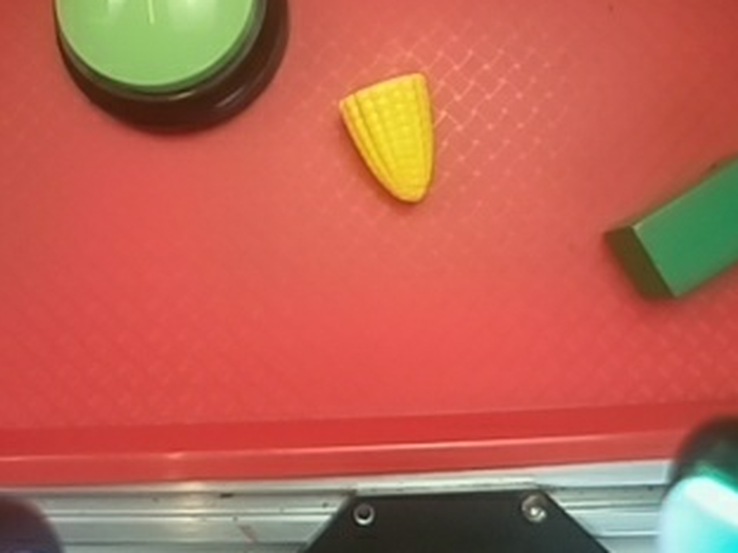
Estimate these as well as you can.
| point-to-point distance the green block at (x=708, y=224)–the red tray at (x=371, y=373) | 13.0 cm |
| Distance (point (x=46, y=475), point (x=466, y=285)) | 16.4 cm |
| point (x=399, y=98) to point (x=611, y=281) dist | 10.3 cm |
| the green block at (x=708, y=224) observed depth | 26.7 cm |
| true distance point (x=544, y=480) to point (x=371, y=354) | 7.7 cm |
